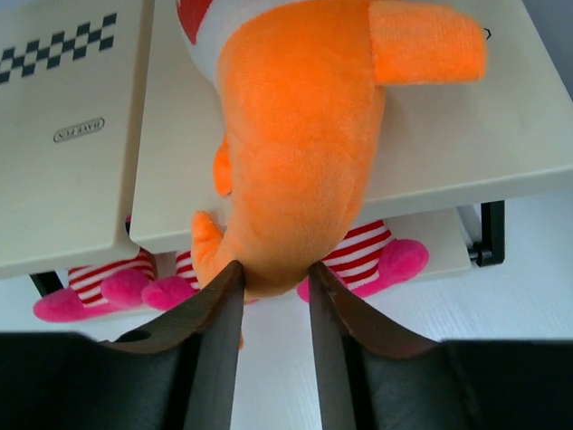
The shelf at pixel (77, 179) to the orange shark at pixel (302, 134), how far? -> 17.1 centimeters.
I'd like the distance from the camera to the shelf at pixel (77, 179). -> 21.9 centimeters.
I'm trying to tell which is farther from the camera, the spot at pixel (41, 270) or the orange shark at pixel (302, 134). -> The spot at pixel (41, 270).
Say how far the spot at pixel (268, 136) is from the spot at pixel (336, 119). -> 2.3 centimeters.
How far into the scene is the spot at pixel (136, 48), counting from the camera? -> 25.1 centimeters.
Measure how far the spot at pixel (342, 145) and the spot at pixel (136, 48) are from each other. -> 20.8 centimeters.
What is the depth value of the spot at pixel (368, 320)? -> 8.5 centimeters.
